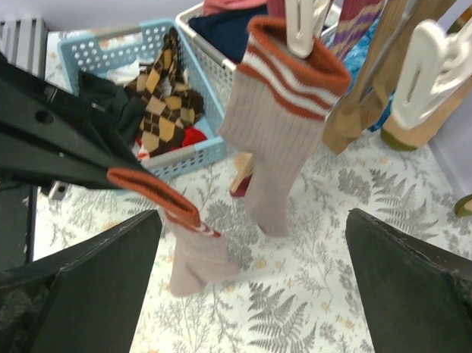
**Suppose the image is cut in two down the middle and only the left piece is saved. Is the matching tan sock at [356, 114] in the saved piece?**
No.

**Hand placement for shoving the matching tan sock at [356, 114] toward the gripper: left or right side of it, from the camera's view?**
Right.

